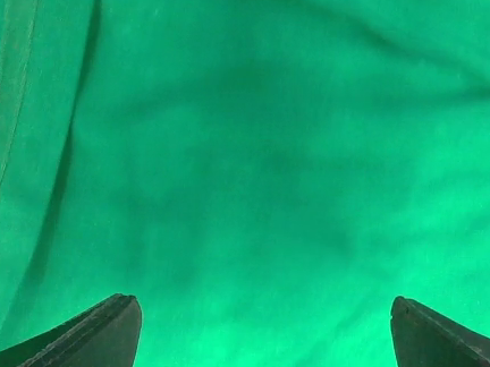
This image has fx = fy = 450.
the green cloth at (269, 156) sideways correction (m): right 0.002
forward end effector travel left to the green cloth (m): 0.036
